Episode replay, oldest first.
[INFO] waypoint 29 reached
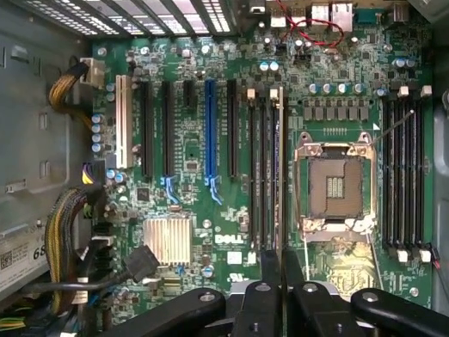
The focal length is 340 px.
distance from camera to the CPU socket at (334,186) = 12.5 inches.
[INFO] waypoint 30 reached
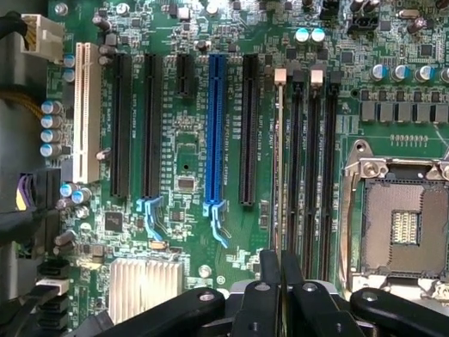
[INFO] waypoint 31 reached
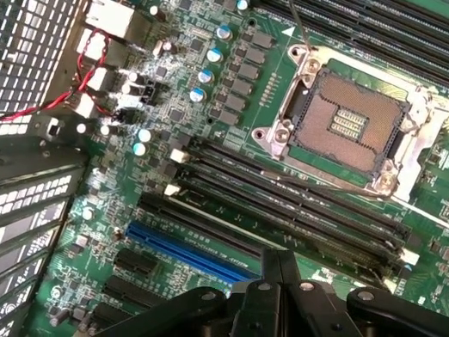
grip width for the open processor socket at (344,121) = 3.4 inches.
